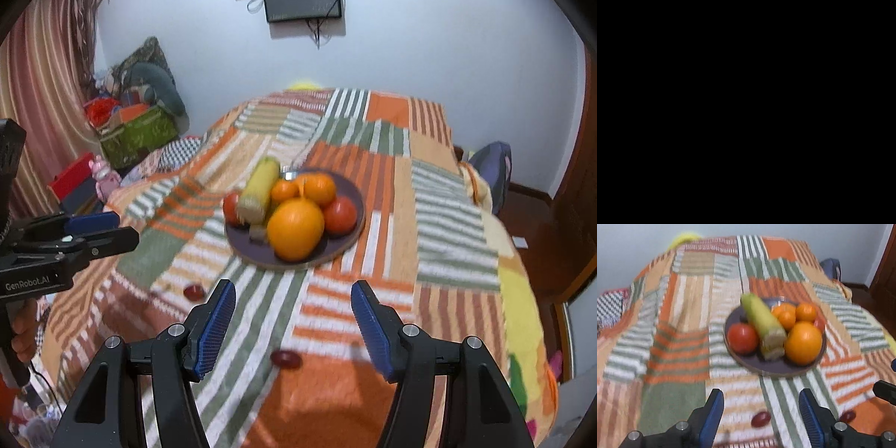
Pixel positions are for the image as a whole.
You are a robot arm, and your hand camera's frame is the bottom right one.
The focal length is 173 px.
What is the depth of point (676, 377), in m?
0.25
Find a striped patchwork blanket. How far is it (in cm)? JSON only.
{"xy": [677, 341], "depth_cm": 29.8}
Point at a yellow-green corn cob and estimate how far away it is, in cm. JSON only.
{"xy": [763, 320], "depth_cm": 25.3}
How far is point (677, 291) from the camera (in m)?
0.35
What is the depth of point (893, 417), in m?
0.22
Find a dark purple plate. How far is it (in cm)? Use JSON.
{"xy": [776, 368], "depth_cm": 27.5}
